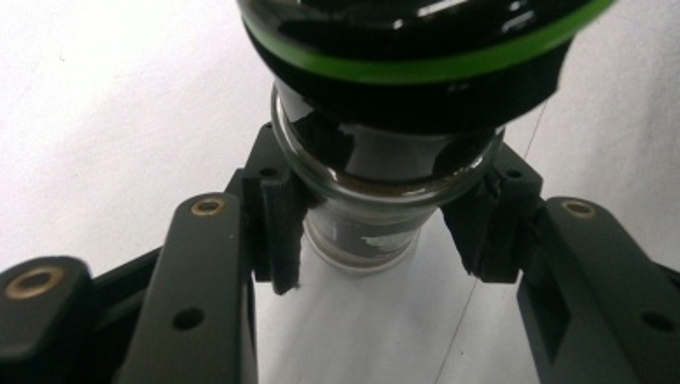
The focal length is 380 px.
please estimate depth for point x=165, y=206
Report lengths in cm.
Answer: 14.3 centimetres
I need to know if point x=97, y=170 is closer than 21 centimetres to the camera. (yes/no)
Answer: Yes
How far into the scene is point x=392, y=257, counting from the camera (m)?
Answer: 0.122 metres
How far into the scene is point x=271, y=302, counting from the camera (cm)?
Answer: 13.0 centimetres
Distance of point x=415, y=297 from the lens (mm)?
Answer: 131 millimetres
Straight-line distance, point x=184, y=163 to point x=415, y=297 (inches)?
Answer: 4.0 inches
